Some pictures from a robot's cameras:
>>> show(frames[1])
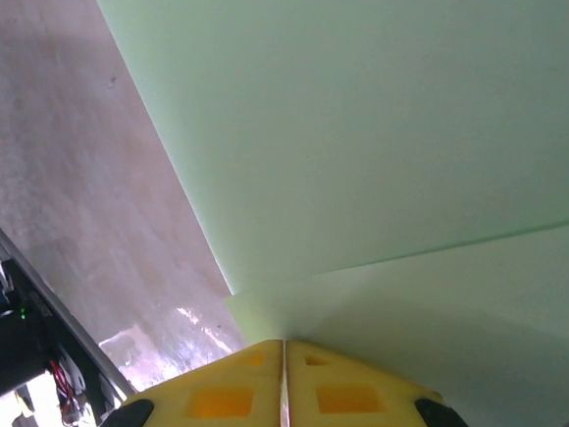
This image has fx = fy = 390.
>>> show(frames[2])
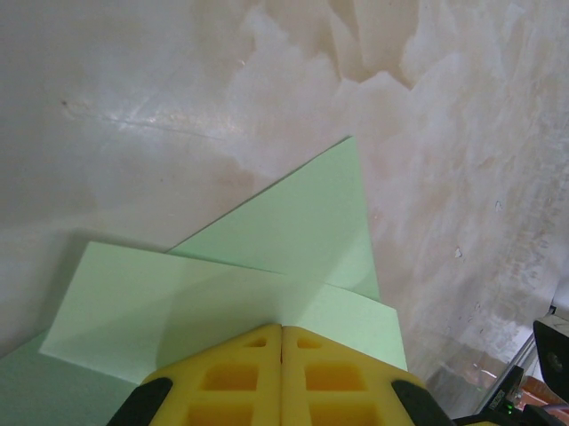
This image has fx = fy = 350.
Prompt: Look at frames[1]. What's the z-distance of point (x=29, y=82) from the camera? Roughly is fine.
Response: It's 19 centimetres away.

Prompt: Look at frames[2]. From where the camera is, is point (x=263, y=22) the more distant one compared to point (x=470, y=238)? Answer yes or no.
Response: No.

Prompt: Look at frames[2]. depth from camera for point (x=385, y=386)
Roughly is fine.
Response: About 6 centimetres.

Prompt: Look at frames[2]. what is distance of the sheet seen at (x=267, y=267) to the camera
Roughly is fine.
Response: About 8 centimetres.

